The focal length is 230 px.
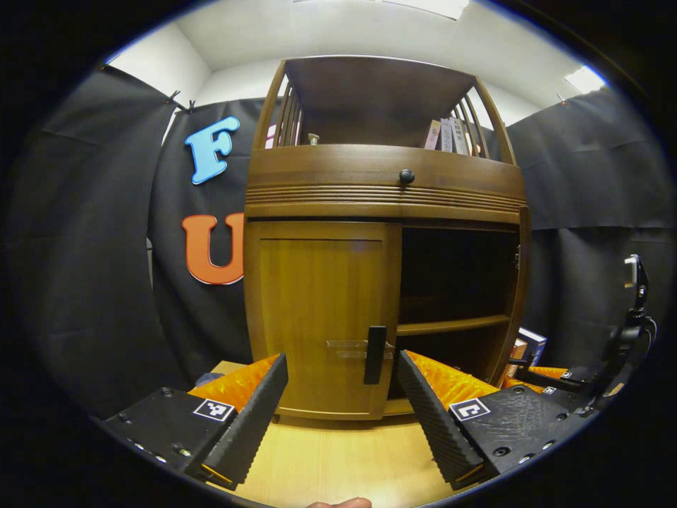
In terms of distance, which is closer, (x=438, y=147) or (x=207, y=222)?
(x=438, y=147)

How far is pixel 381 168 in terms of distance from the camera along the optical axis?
342mm

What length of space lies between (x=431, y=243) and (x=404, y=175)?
33.6cm

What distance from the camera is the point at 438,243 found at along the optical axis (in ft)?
1.988

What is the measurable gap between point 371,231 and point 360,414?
453mm

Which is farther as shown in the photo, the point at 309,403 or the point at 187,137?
the point at 187,137

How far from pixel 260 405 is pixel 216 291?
788mm

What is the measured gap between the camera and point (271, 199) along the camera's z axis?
34.6cm

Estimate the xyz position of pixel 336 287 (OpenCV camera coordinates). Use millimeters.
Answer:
(-4, 61, 358)

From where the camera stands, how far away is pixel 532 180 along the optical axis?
31.09 inches

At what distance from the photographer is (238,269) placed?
2.488ft

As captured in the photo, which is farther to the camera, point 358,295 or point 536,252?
point 536,252

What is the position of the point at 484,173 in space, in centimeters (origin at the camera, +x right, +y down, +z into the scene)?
(26.9, -17.1, 33.2)

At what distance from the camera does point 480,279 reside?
50.5 centimetres

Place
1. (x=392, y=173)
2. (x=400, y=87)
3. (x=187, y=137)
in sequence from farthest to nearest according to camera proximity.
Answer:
(x=187, y=137), (x=400, y=87), (x=392, y=173)

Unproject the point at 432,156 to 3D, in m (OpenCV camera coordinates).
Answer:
(0.163, -0.195, 0.339)

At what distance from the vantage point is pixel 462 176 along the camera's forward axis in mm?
335

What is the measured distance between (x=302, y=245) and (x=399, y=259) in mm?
157

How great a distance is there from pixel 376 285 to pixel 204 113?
1.130m

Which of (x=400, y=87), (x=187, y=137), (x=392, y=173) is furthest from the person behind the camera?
(x=187, y=137)

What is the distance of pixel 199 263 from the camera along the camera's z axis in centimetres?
72.8

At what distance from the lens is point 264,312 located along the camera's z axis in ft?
1.175

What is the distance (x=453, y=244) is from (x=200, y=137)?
1.084 meters
